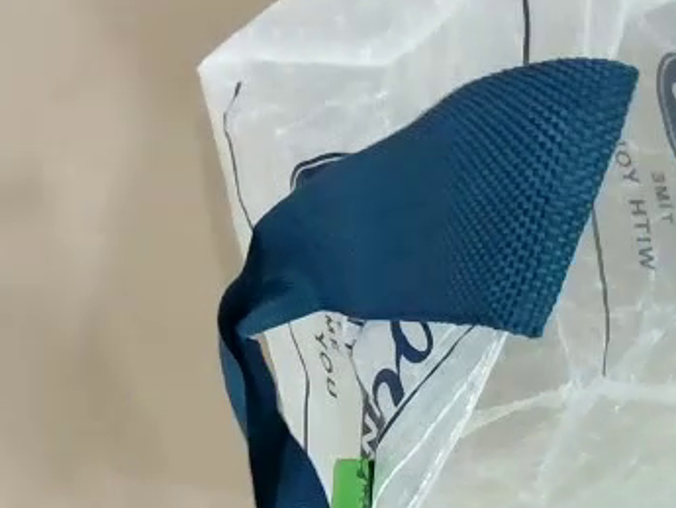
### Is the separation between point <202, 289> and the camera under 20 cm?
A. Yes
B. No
B.

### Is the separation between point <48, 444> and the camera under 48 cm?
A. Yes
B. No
A.

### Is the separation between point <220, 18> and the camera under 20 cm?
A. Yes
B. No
B.

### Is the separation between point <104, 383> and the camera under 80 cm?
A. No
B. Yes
B.

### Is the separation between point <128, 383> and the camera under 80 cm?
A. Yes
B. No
A.

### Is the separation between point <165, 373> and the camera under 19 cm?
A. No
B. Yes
A.

